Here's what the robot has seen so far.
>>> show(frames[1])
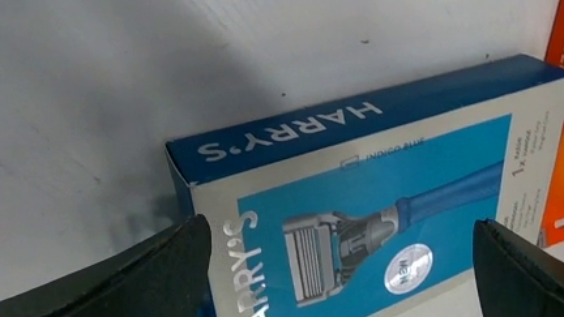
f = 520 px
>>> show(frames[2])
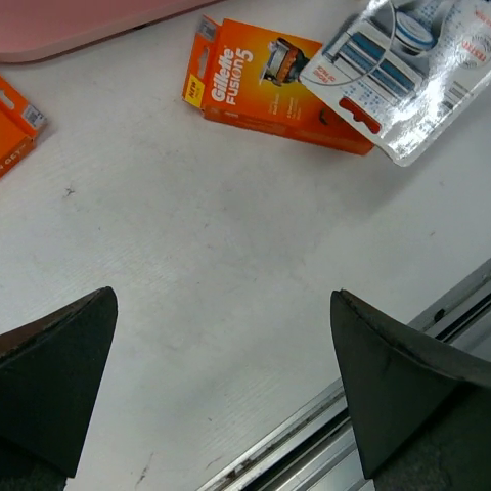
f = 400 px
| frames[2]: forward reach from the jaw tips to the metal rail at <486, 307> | 13.8 centimetres |
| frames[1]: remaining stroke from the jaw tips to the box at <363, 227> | 3.9 centimetres |
